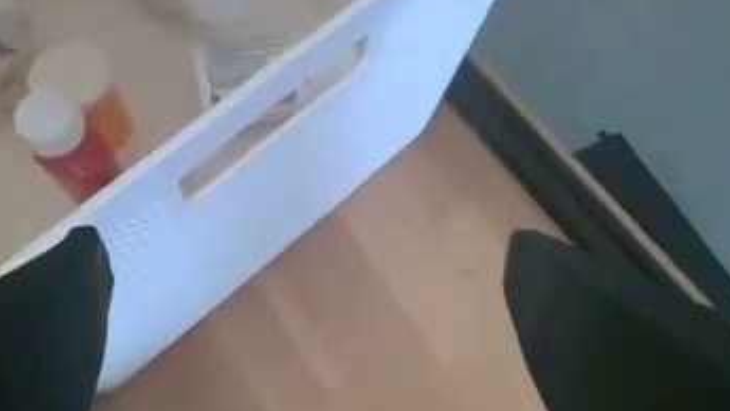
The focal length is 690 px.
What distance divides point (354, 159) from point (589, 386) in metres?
0.251

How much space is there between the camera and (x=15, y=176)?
38.6 centimetres

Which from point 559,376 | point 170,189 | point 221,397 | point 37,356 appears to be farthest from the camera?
point 221,397

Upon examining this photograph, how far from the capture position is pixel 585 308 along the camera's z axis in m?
0.094

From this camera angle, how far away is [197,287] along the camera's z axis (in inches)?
12.14

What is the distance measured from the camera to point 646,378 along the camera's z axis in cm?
8.4

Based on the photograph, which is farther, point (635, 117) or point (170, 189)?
point (635, 117)

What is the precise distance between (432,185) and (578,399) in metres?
0.314

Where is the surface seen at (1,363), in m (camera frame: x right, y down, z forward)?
(-0.035, 0.015, 0.062)

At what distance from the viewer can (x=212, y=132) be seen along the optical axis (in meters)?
0.185

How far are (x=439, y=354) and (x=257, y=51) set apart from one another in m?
0.189

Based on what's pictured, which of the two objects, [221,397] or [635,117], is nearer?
[221,397]

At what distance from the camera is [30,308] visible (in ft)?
0.233

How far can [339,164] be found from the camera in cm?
32.2

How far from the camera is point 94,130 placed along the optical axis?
1.057 feet

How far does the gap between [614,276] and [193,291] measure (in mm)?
242

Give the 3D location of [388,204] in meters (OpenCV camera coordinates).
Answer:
(0.011, -0.001, 0.403)
